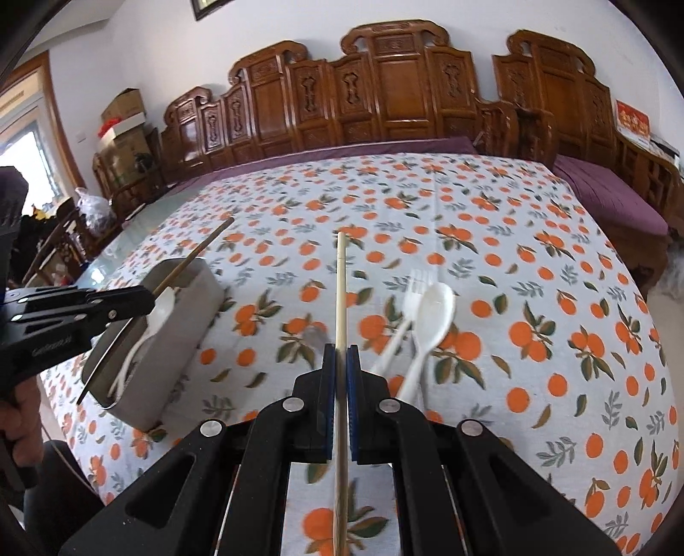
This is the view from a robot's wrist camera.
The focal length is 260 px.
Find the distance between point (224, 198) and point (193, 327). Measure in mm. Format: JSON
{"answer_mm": 466}
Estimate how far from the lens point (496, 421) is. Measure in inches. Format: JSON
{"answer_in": 6}
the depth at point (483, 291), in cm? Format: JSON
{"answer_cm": 24}
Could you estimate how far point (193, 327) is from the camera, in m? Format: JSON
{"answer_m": 0.25}
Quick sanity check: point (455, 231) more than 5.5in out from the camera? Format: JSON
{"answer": true}
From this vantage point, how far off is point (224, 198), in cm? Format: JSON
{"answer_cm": 60}
